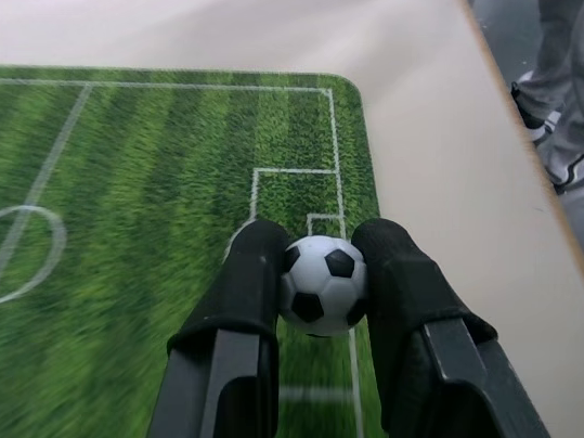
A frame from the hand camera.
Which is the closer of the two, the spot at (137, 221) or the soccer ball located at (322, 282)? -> The soccer ball located at (322, 282).
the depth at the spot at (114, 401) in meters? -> 0.111 m.
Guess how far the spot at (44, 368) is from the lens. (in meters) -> 0.116 m.
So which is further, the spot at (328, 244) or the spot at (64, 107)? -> The spot at (64, 107).
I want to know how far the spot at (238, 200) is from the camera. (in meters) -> 0.155 m.
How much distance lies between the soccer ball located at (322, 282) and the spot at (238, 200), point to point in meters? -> 0.077 m.
